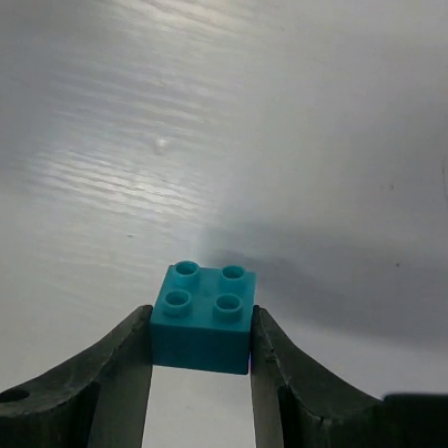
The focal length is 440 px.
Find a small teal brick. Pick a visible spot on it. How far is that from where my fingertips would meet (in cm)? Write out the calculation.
Where the fingertips would meet: pixel (201, 317), depth ≈ 14.9 cm
Small teal brick: pixel (200, 324), depth ≈ 12.9 cm
Ahead = object depth - fingertip depth = 12.9 - 14.9 = -2.0 cm
Right of the fingertips ≈ 0.0 cm
Down from the fingertips ≈ -0.1 cm
Straight-line distance = sqrt(ahead^2 + right^2 + down^2) = sqrt((-2.0)^2 + 0.0^2 + (-0.1)^2) = 2.0 cm
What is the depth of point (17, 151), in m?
0.18
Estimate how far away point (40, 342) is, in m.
0.22
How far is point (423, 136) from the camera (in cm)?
15.1
